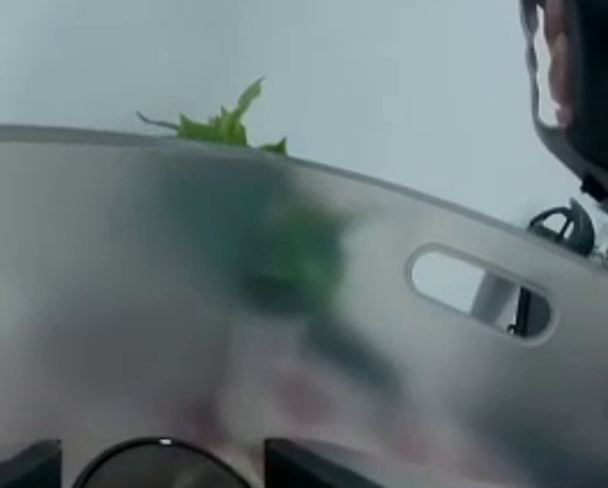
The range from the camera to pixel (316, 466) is 7.3 centimeters.
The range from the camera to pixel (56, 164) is 7.8 centimeters.
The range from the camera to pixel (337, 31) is 43.7 centimeters.
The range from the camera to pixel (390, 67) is 51.3 centimeters.
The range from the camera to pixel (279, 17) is 38.3 centimeters.
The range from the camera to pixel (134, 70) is 30.1 centimeters.
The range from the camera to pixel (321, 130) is 47.1 centimeters.
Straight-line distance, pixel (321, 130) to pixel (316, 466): 44.5 centimeters.
